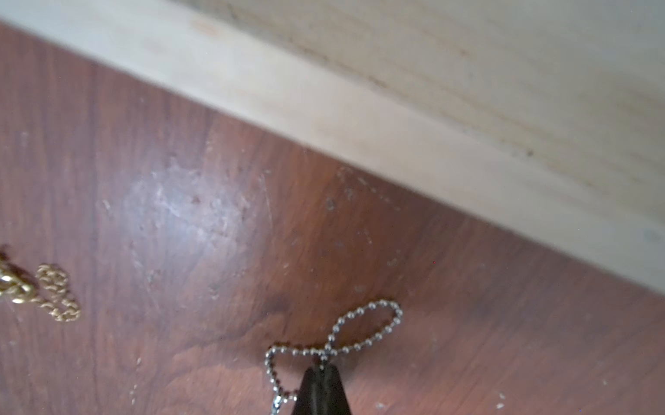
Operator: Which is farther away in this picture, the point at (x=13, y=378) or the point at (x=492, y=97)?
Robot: The point at (x=13, y=378).
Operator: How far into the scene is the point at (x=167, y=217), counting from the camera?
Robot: 73 millimetres.
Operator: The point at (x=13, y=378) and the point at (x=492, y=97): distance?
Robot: 164 millimetres.
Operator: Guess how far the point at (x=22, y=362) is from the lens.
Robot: 91 millimetres.
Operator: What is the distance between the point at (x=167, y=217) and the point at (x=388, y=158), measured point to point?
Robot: 56 millimetres.
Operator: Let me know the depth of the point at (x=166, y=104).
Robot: 63 millimetres.
